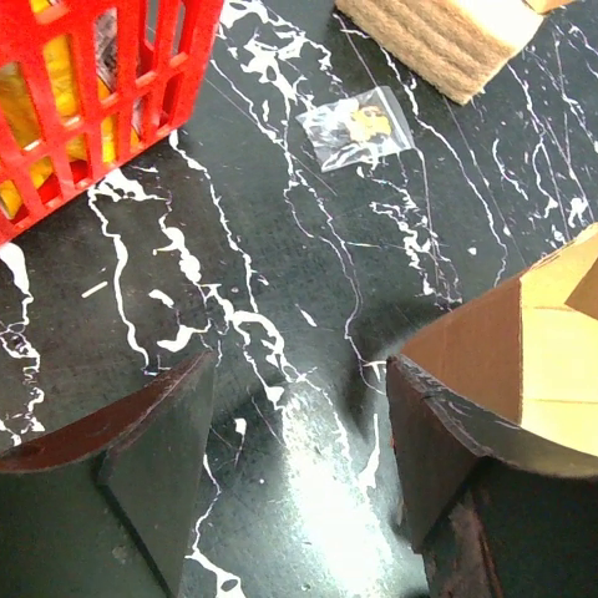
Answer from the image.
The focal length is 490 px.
Q: Depth of the tiny plastic bag from the viewer?
A: 25.5 cm.
Q: Wider than 2.5 cm? I mean the tiny plastic bag. Yes or no?
A: Yes.
